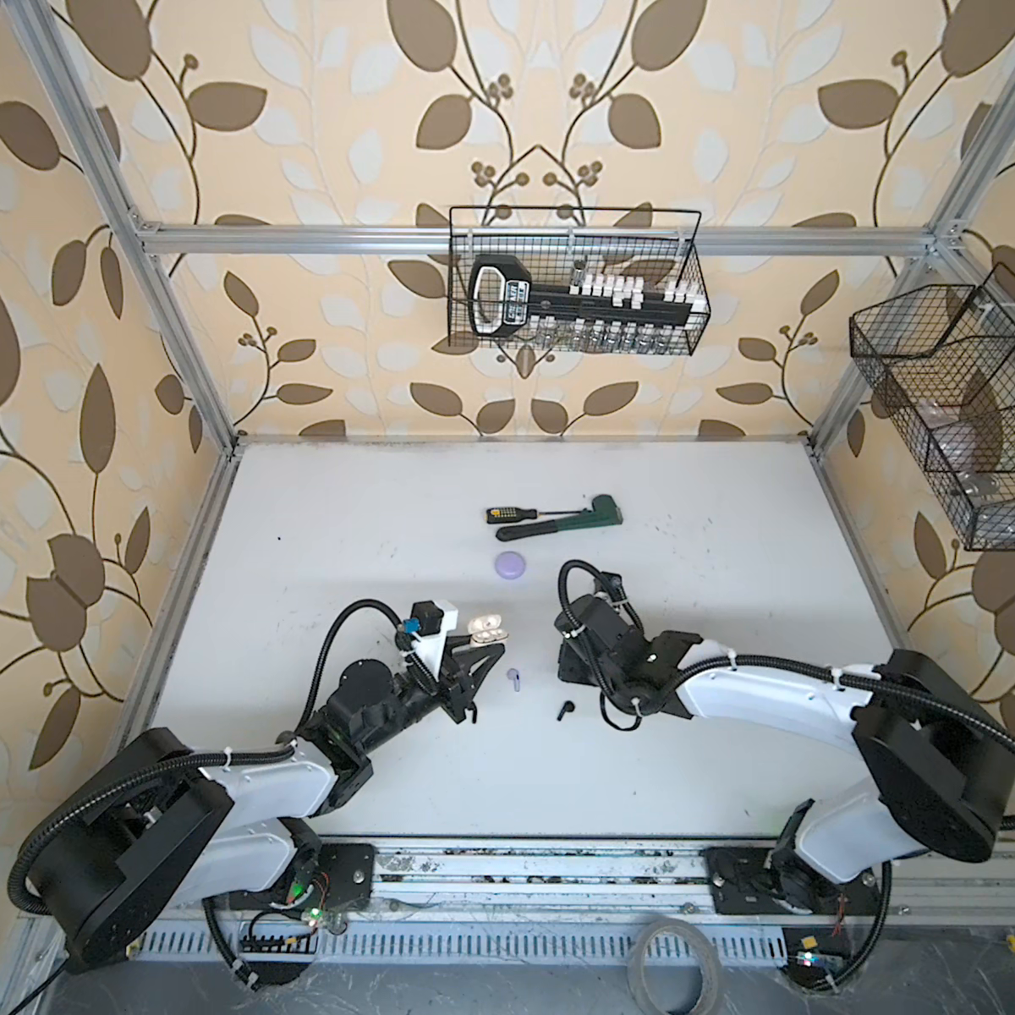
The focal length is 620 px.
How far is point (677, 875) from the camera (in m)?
0.762
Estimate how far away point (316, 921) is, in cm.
71.6
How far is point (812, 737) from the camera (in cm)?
51.7
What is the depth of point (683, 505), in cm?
111.7
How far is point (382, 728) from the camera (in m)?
0.680
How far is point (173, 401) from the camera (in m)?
1.092
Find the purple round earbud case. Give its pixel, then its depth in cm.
(510, 564), 104.0 cm
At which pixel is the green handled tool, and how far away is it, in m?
(521, 523), 1.091 m
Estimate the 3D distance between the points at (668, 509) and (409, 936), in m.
0.751
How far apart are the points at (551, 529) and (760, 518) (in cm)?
37.5
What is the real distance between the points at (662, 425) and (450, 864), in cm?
85.7
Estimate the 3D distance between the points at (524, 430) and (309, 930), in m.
0.878
